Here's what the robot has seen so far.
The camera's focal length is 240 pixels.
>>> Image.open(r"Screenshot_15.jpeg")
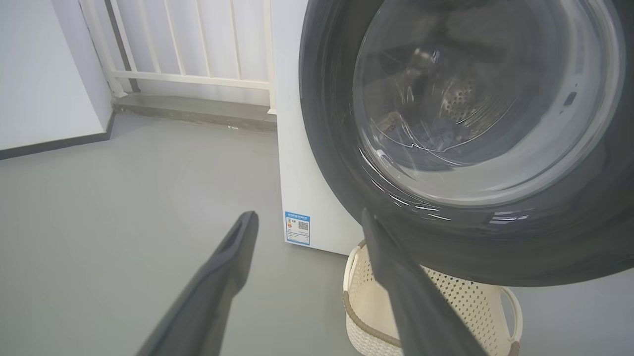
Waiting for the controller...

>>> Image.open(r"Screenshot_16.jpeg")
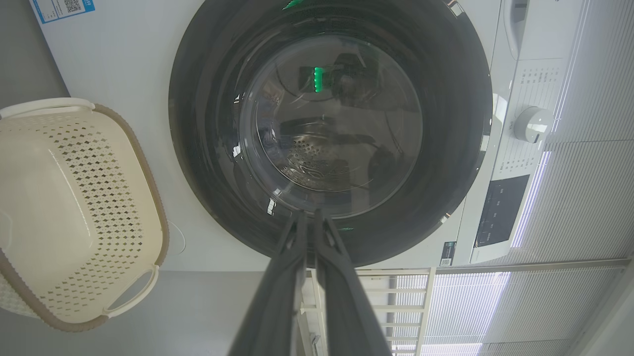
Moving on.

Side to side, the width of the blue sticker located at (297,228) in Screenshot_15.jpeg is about 0.070 m.
